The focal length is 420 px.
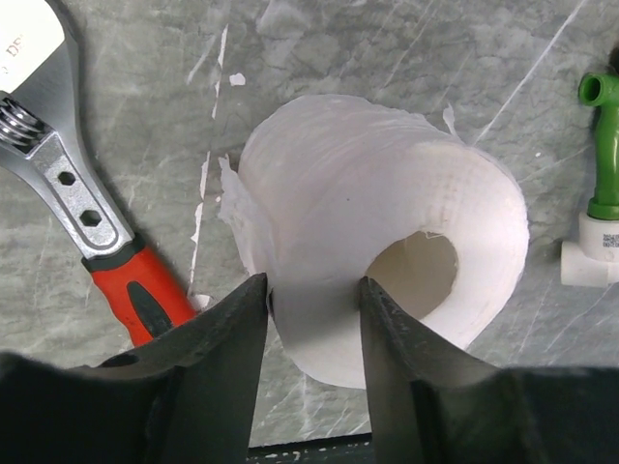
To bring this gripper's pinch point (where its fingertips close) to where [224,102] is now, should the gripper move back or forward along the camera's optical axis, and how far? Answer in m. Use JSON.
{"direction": "forward", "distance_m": 0.054}

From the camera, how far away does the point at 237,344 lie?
0.10 meters

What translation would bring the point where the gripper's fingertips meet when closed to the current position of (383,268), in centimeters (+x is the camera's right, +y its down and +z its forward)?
(2.7, -0.4, 1.0)

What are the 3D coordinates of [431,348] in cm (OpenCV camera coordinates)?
(2.5, 2.3, 8.2)

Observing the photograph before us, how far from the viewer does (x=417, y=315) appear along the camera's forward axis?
0.16 metres

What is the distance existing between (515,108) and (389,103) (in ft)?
0.29

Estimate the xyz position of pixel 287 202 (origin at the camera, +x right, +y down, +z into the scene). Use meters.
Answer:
(-0.007, -0.010, 0.140)

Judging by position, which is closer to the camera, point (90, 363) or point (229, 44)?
point (229, 44)

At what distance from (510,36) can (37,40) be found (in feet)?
0.76

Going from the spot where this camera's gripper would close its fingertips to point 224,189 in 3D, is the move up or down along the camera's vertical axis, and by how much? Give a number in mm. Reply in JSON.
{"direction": "up", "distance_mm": 40}

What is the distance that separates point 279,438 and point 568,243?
0.874 feet

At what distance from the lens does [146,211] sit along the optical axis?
0.21 m

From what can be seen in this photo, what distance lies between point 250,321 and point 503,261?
10.0 centimetres

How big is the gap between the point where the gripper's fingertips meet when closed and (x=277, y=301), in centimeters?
1.7

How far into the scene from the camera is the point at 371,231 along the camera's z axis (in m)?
0.13

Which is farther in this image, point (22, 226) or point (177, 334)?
point (22, 226)

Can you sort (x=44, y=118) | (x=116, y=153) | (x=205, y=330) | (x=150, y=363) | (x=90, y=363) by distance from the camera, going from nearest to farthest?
1. (x=150, y=363)
2. (x=205, y=330)
3. (x=44, y=118)
4. (x=116, y=153)
5. (x=90, y=363)

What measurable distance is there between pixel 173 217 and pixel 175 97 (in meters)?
0.06

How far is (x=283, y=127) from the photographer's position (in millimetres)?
187

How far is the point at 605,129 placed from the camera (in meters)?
0.26

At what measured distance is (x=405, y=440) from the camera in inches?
2.44

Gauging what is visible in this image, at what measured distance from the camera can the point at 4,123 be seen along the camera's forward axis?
16.9 centimetres

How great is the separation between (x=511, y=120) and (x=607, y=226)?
10.1 centimetres

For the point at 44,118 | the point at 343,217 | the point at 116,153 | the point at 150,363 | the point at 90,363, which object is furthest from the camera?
the point at 90,363

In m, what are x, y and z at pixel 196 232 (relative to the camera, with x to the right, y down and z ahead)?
(-0.060, 0.000, 0.227)

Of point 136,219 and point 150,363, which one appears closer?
point 150,363

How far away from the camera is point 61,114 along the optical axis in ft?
0.58
